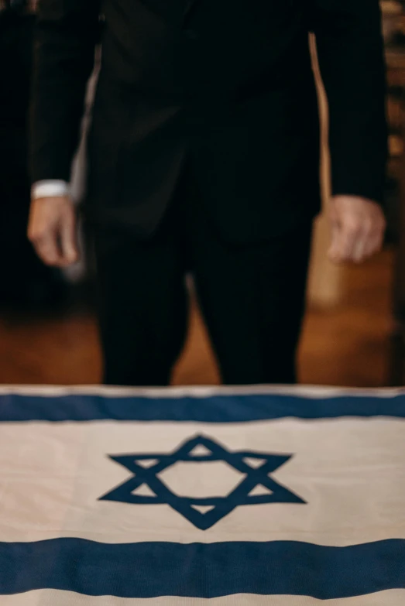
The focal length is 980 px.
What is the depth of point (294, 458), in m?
1.686
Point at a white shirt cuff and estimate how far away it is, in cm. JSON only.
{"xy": [49, 189], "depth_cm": 201.9}
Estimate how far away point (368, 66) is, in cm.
190.6
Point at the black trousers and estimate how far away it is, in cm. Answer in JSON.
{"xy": [222, 289], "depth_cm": 207.4}
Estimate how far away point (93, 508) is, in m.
1.568
